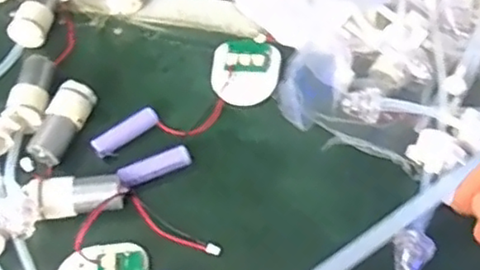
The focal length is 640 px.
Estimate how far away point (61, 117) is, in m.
0.46
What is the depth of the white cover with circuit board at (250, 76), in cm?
49.8
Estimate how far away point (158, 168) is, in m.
0.45
